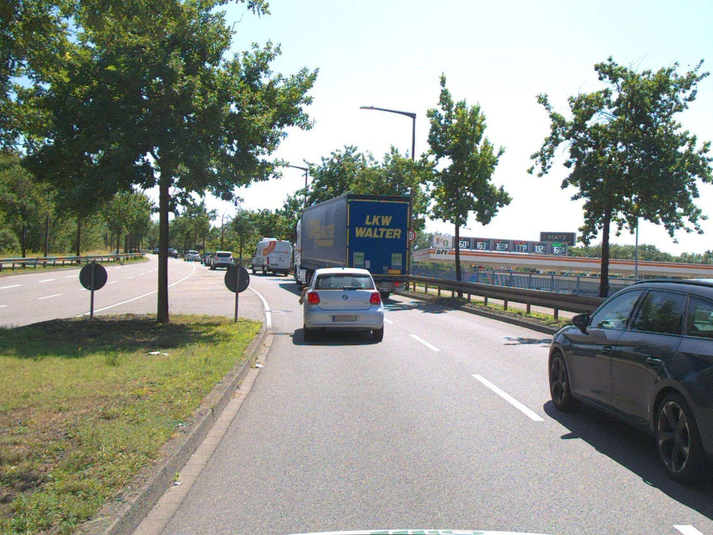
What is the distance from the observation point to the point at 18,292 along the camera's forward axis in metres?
31.1

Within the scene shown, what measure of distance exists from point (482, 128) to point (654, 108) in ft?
38.7

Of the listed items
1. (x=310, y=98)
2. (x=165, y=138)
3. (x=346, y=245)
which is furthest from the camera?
(x=346, y=245)

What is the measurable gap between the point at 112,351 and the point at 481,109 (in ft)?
67.6

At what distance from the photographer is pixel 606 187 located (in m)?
16.1

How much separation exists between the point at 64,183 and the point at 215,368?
8.53 m

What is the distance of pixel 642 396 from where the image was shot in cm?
592

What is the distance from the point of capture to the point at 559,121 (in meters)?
17.4

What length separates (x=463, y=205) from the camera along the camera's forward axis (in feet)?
89.5

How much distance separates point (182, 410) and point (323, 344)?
25.1 ft

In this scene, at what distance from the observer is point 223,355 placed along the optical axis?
10.6 m

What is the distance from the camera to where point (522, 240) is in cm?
6119

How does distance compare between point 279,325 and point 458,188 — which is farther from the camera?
point 458,188

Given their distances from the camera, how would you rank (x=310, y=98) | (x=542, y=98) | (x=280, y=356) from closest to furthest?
(x=280, y=356), (x=310, y=98), (x=542, y=98)

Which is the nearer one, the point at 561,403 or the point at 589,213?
the point at 561,403

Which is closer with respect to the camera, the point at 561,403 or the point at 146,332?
the point at 561,403

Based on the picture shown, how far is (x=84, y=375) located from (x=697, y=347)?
287 inches

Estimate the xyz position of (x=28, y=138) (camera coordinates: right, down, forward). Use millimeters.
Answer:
(-3072, -1150, 6888)

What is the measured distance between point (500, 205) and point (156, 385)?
2262 cm

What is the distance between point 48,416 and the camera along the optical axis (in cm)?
674

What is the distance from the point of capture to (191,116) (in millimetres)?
15225

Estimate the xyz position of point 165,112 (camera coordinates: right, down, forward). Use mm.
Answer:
(-3920, -3031, 14920)

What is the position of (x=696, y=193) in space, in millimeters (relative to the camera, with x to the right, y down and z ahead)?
(7161, -1484, 14862)
